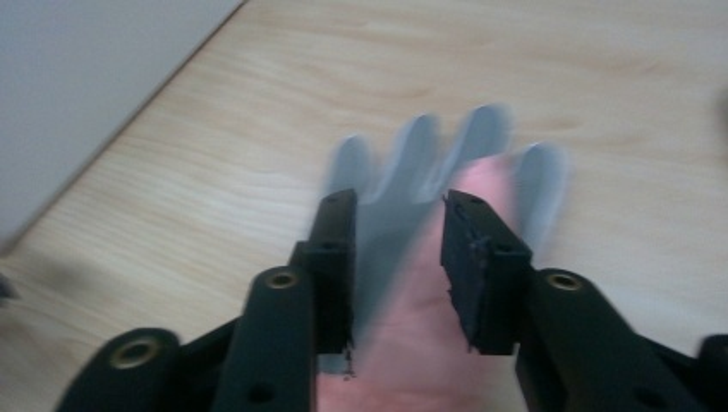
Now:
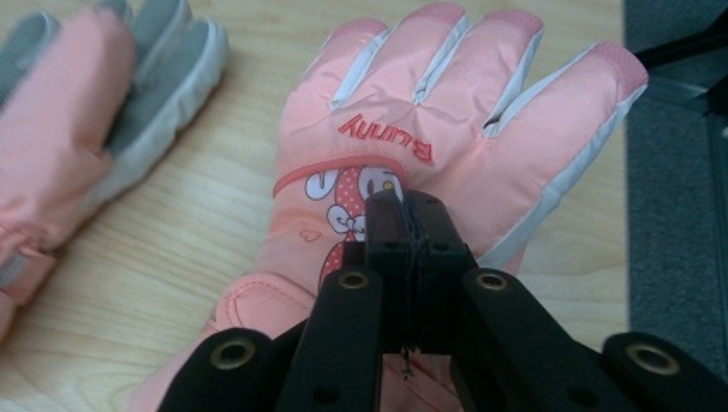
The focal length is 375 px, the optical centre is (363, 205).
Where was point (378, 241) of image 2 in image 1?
on the gripper
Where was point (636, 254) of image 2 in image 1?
out of view
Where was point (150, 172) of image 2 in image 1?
hidden
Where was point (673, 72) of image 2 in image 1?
out of view
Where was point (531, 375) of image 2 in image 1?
on the gripper
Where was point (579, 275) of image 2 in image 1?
out of view
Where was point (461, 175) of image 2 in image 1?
out of view
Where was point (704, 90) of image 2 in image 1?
out of view
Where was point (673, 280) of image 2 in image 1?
out of view
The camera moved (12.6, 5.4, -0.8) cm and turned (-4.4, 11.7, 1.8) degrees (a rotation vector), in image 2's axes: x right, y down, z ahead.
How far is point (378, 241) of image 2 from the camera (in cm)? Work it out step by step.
Same point in image 1: it moves with the camera, so can't triangulate
Depth ~ 8.2 cm
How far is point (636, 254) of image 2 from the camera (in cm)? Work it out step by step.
Same point in image 1: out of view, so can't triangulate
Depth ~ 85.2 cm
